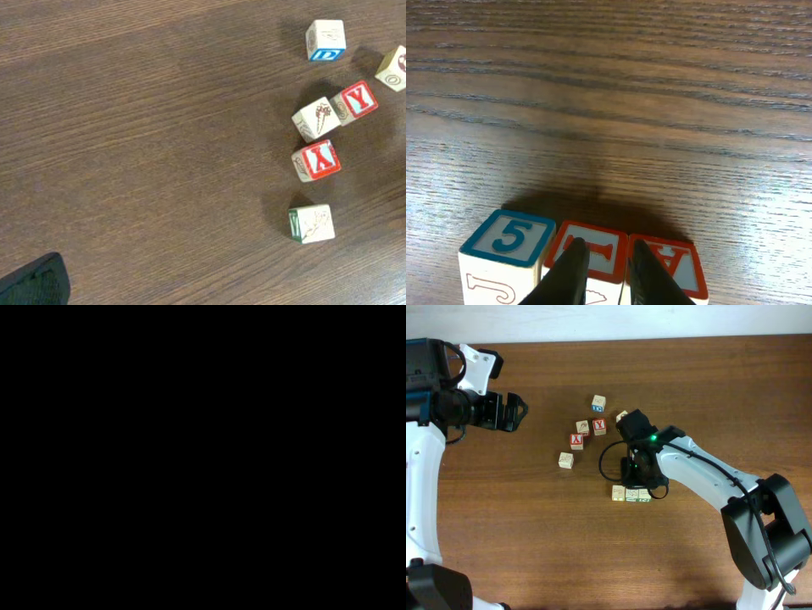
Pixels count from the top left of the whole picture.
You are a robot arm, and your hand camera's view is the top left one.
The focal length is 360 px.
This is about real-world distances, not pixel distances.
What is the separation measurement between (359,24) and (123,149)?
28.6 cm

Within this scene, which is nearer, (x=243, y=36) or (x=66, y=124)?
(x=66, y=124)

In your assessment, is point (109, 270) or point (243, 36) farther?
point (243, 36)

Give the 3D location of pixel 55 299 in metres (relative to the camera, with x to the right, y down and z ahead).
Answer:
(-0.036, 0.036, 0.096)

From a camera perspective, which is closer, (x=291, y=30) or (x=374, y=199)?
(x=374, y=199)

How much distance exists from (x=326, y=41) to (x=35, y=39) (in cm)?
28.0

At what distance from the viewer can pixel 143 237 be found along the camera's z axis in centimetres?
33.4

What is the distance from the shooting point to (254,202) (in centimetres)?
34.3

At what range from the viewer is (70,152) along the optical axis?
0.345 metres

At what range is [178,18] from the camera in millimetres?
372

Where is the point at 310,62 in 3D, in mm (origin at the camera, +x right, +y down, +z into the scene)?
(114, -96, 370)

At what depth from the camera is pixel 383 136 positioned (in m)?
0.359

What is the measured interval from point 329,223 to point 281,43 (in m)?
0.189

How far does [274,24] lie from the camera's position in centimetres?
37.6

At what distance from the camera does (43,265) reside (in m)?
0.091

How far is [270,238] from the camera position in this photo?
0.337m

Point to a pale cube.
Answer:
(315,119)

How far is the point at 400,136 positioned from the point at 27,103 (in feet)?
1.209
